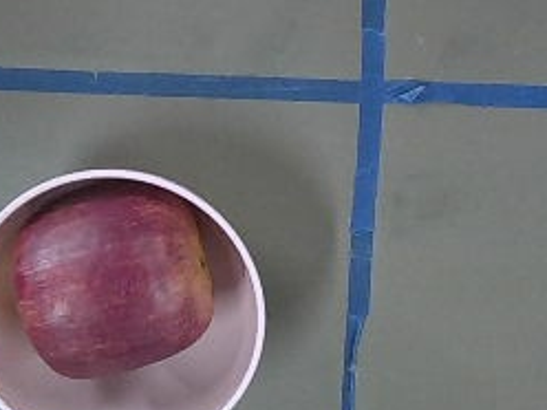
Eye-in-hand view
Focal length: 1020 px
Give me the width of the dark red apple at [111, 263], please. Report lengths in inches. About 2.9 in, judging by the image.
